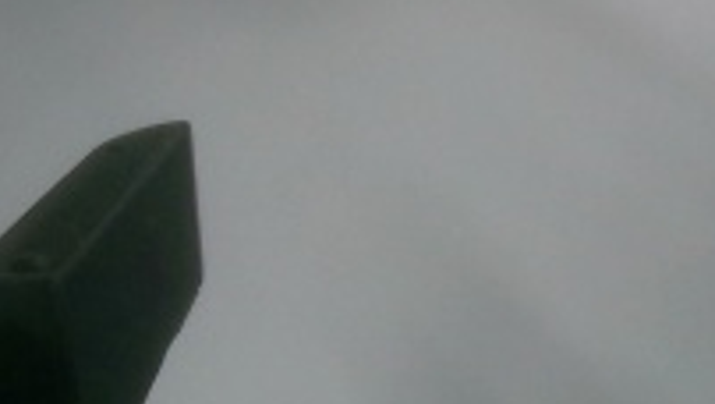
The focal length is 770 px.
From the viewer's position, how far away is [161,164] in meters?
0.089

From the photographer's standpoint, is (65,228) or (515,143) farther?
(515,143)

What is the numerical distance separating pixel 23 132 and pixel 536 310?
6.55 inches

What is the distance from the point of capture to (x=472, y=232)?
0.197 metres

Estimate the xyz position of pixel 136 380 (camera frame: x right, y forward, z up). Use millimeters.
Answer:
(-23, 84, -18)

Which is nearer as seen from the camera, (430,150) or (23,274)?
(23,274)

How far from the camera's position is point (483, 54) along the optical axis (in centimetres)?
23.1

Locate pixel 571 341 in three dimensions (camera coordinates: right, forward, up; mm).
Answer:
(49, 176, -31)

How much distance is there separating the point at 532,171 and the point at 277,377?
0.083m

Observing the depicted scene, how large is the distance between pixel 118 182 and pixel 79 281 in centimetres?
1.6

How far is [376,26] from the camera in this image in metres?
0.245

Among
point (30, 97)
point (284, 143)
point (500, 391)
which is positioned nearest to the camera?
point (500, 391)

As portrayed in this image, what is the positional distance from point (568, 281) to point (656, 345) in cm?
2.4

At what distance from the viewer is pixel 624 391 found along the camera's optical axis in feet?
0.553

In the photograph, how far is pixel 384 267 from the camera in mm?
196

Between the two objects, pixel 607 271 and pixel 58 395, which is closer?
pixel 58 395

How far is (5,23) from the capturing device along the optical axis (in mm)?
279

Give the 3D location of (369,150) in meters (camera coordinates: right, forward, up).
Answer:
(0.004, 0.218, 0.015)

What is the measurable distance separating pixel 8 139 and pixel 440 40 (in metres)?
0.138

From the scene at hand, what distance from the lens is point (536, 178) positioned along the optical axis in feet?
0.664

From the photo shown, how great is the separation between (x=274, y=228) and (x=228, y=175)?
0.024m

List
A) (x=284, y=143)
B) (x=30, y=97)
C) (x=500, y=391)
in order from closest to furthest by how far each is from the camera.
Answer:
(x=500, y=391), (x=284, y=143), (x=30, y=97)

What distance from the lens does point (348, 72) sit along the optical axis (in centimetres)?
23.6
